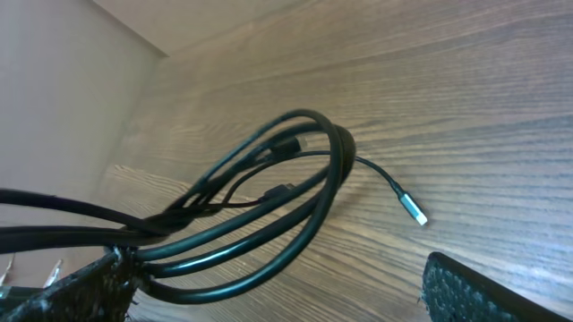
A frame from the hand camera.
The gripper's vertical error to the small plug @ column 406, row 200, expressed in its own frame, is 0.075 metres down.
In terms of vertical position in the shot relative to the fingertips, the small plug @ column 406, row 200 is further up.
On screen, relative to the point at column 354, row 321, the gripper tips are higher.
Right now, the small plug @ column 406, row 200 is 0.208 metres from the gripper tips.
